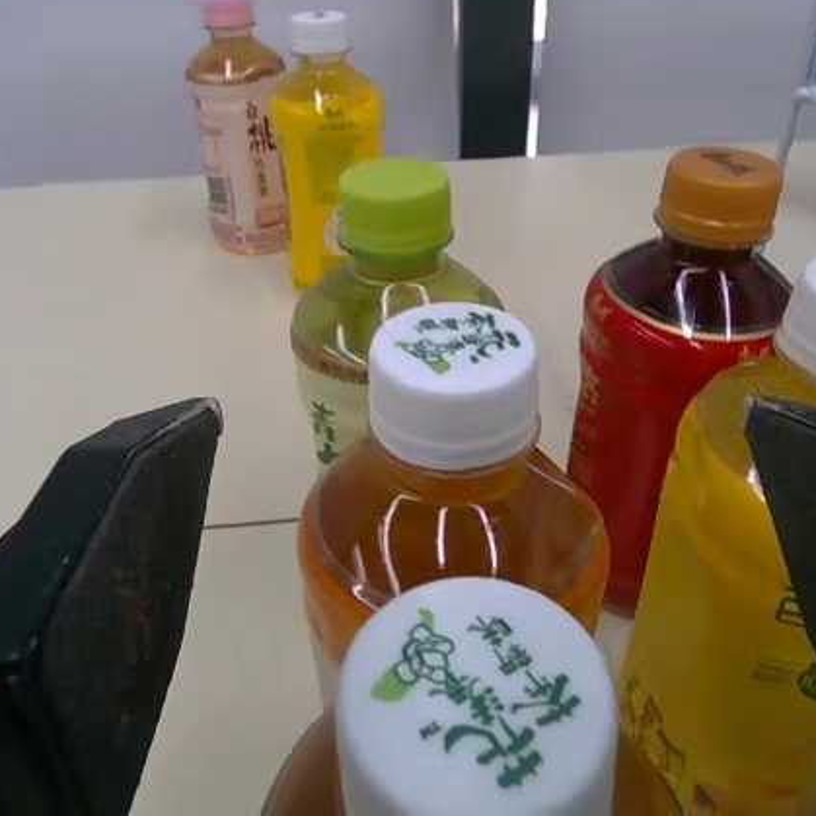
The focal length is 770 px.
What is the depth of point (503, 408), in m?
0.118
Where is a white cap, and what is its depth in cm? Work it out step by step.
Pixel: (476, 707)
Endpoints: (339, 696), (614, 696)
Apparent span = 614 - 339 = 275 px
Physical span ≈ 2.5 cm
Depth = focal length · physical span / apparent span = 770 · 2.5 / 275 = 7.0 cm
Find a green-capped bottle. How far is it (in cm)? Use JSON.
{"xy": [398, 269], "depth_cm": 20.1}
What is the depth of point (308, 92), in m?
0.390
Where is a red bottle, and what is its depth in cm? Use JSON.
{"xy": [682, 308], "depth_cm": 20.4}
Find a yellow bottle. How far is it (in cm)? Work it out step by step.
Pixel: (328, 110)
Endpoints: (282, 153), (383, 141)
Apparent span = √((383 - 282)² + (153 - 141)²) = 102 px
Physical span ≈ 5.3 cm
Depth = focal length · physical span / apparent span = 770 · 5.3 / 102 = 40.0 cm
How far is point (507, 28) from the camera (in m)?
0.747
